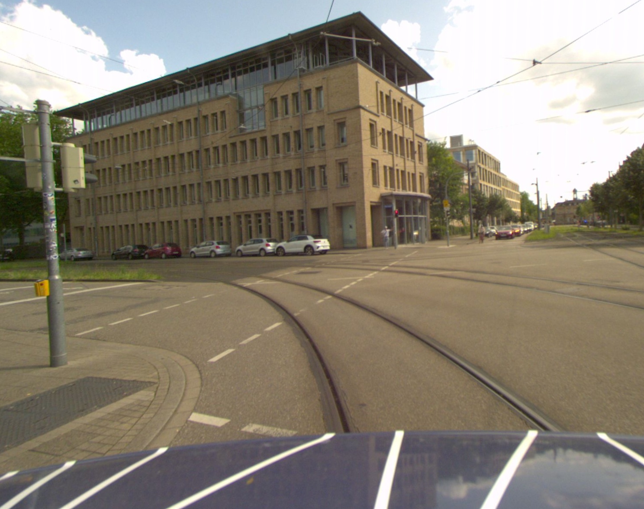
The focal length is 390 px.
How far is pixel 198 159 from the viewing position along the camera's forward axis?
42.4 metres

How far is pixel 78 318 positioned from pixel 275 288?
15.8 ft

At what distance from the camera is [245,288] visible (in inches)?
534

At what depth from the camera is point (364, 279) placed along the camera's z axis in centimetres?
1315

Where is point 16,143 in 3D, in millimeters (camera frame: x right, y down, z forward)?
(-3668, -1402, 5681)

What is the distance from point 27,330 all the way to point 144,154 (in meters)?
39.2

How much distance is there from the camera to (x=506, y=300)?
311 inches

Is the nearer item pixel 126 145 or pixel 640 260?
pixel 640 260

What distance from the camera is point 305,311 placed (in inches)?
343

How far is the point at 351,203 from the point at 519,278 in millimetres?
21540

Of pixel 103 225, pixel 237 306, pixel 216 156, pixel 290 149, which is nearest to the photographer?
pixel 237 306

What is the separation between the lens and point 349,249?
107 feet

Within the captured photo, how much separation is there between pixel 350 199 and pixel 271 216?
8.72 metres

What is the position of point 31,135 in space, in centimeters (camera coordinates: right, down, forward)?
(-342, -147, 553)

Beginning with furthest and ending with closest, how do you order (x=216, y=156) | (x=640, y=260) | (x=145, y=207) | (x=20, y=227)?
(x=20, y=227) → (x=145, y=207) → (x=216, y=156) → (x=640, y=260)

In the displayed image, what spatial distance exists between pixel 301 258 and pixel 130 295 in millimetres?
14015

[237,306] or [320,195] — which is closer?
[237,306]

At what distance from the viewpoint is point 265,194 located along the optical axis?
121 ft

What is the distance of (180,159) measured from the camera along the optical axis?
143 ft

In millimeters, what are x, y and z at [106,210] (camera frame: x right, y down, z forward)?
(-24535, -5390, 52400)

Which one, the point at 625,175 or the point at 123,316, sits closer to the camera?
the point at 123,316

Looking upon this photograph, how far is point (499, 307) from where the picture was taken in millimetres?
7216

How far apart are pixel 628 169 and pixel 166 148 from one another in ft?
156
